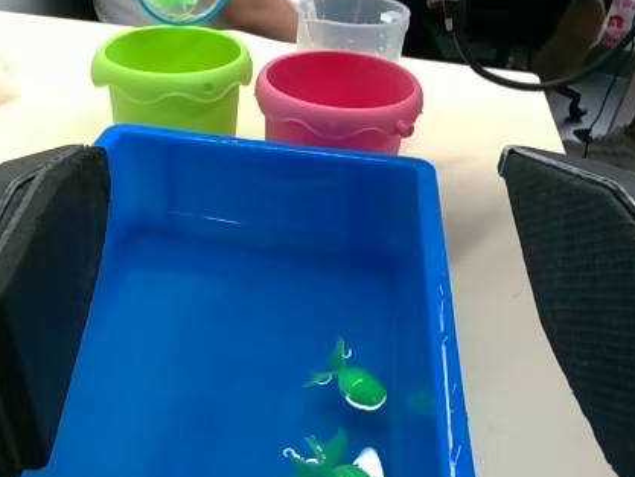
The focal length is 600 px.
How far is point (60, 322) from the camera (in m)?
0.073
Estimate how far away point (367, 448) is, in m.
0.232
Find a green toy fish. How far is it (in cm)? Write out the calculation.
Position in the image: (361, 389)
Edge pixels: (330, 367), (382, 404)
Size in the image = sqrt((382 - 330)**2 + (404 - 367)**2) = 64 px
True size ~ 2.9 cm
Distance = focal length * true size / size in the image = 600 * 2.9 / 64 = 27.2 cm
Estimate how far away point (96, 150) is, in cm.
9.1
